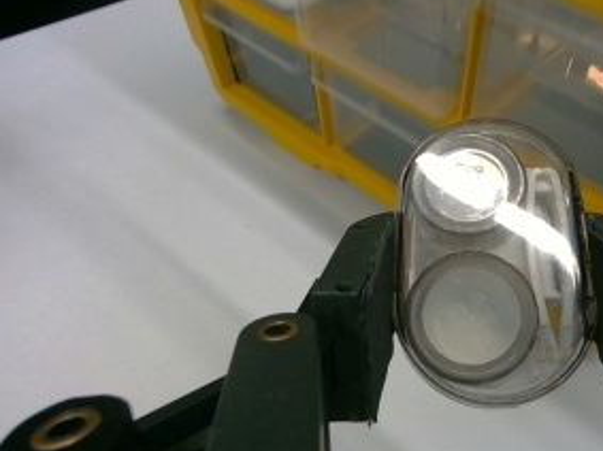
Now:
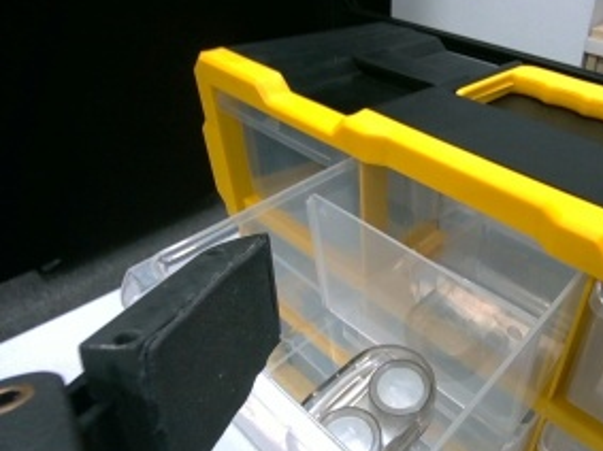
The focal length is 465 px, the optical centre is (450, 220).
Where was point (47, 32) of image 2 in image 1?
out of view
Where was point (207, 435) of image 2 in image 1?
on the gripper
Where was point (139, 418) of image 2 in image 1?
on the gripper
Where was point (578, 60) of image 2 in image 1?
out of view
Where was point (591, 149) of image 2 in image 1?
out of view
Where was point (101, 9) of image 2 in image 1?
out of view
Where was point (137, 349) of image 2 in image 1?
on the gripper
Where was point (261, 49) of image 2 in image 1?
out of view
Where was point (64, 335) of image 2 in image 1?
out of view
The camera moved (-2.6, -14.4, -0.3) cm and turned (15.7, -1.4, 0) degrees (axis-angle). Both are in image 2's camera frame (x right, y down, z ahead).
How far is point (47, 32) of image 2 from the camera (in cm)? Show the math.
Match in image 1: out of view, so can't triangulate
Depth: about 108.1 cm
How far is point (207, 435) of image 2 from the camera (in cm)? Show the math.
Match in image 1: it moves with the camera, so can't triangulate
Depth: about 7.0 cm
